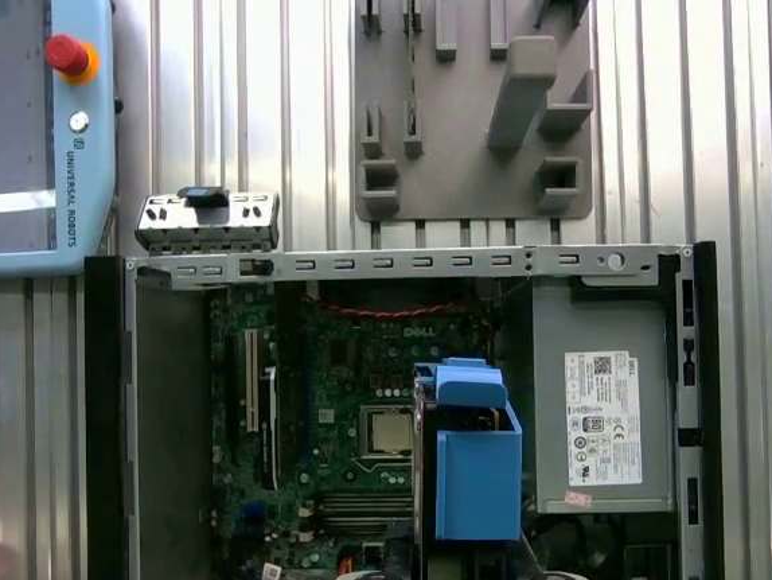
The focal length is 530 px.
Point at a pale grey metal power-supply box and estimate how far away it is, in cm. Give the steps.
Location: (600, 405)
Endpoints: (588, 302), (593, 509)
Apparent size = √((593 − 588)² + (509 − 302)²) = 207 px
Real size ≈ 12.1 cm
Distance from the camera = focal length × real size ÷ apparent size = 530 × 12.1 ÷ 207 = 31.0 cm
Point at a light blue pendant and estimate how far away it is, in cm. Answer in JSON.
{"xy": [49, 150], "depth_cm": 44.3}
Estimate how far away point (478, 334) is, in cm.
45.1
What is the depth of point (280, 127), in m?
0.48
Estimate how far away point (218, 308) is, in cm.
45.5
